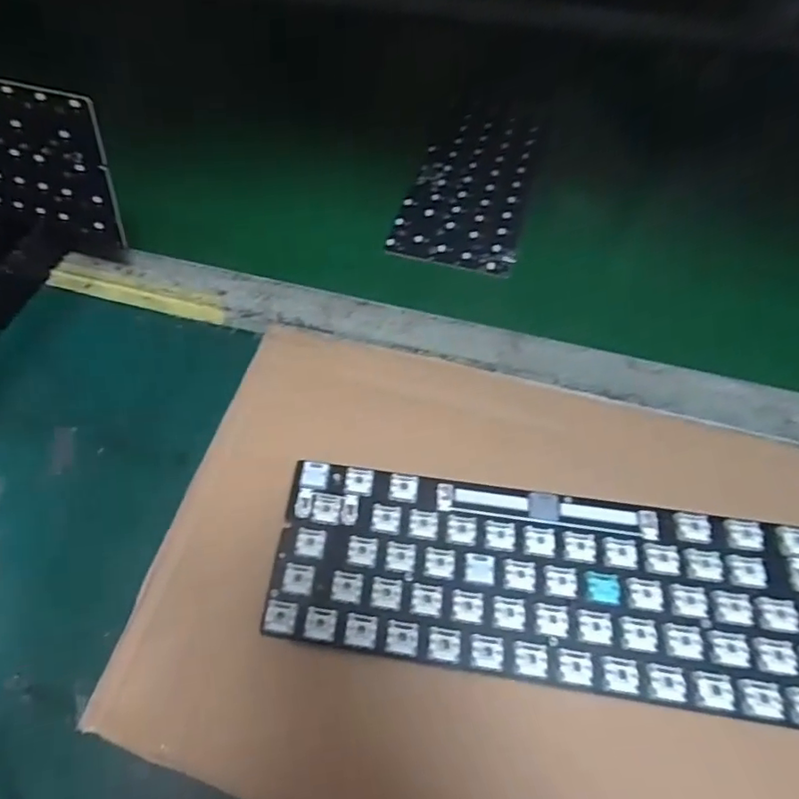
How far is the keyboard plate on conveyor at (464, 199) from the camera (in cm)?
46.8
